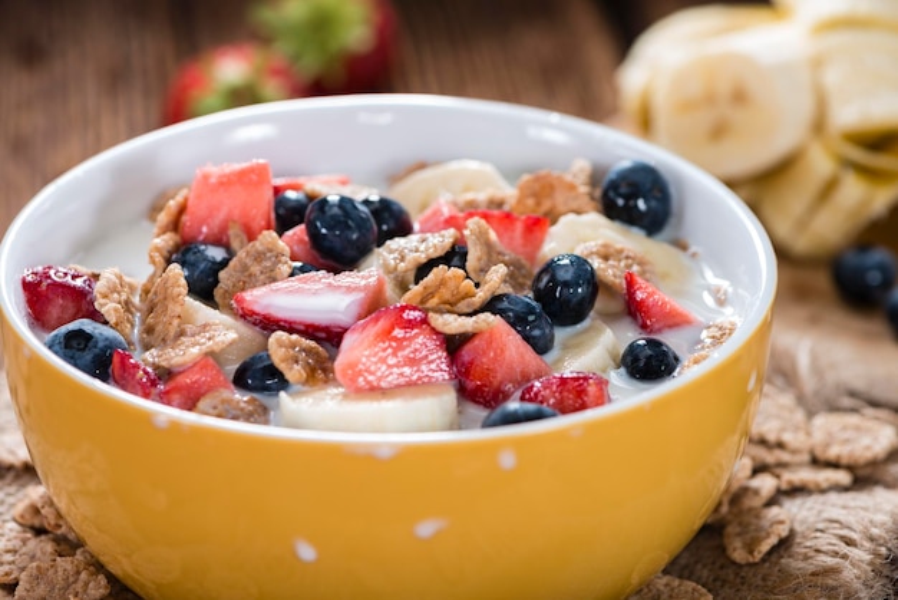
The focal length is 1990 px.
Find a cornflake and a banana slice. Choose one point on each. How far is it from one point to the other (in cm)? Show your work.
Cornflake: pixel (191, 345), depth ≈ 33.2 cm
Banana slice: pixel (373, 409), depth ≈ 31.6 cm
Difference in the image plane ≈ 3.3 cm
Depth difference = 33.2 − 31.6 = 1.6 cm
Total distance = √(difference in the image plane² + depth difference²) = √(3.3² + 1.6²) = 3.7 cm
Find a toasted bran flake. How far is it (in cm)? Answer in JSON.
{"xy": [454, 290], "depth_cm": 33.9}
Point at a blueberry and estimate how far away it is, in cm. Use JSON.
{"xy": [86, 346], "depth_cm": 33.0}
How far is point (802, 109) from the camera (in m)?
0.501
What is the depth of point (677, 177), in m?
0.395
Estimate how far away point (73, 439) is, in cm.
31.7
